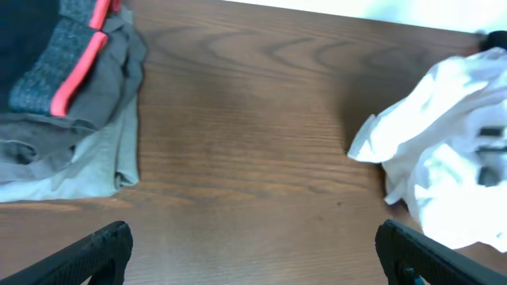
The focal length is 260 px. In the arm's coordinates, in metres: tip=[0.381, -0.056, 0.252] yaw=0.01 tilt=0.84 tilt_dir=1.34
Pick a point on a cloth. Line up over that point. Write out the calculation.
Cloth: at (421, 138)
Spot straight below the gripper: (202, 235)
Error right in the picture ~ 0.254 m
Error up in the picture ~ 0.116 m
Picture right, in the arm's axes = (cos(yaw), sin(yaw)) = (cos(0.01), sin(0.01)) = (1.000, 0.010)
Picture up, in the arm's axes = (-sin(yaw), cos(yaw)) = (-0.010, 1.000)
Move = error right * picture right + error up * picture up = 0.254 * (1.000, 0.010) + 0.116 * (-0.010, 1.000) = (0.253, 0.119) m
New position = tip + move = (0.381, -0.056) + (0.253, 0.119) = (0.634, 0.063) m
Length of the move = sqrt(0.253**2 + 0.119**2) = 0.280 m
Already lined up (within 0.02 m)? 0.280 >= 0.02, so no
